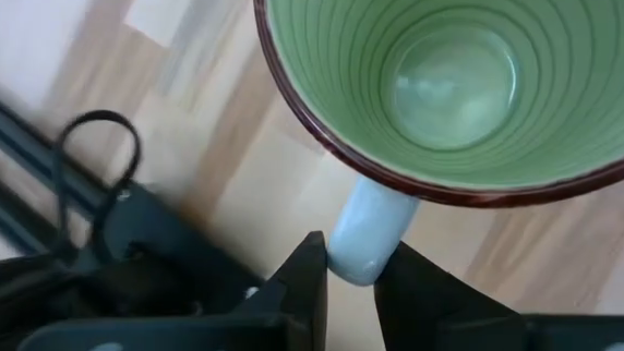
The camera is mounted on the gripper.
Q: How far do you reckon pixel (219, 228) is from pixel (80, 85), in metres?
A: about 0.155 metres
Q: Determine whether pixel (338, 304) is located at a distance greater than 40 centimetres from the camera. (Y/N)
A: N
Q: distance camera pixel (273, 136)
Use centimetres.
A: about 21.8 centimetres
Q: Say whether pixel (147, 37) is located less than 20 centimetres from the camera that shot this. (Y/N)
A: N
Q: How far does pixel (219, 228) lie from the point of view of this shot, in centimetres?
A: about 22.8 centimetres
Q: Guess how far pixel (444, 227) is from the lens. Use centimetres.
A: about 18.9 centimetres
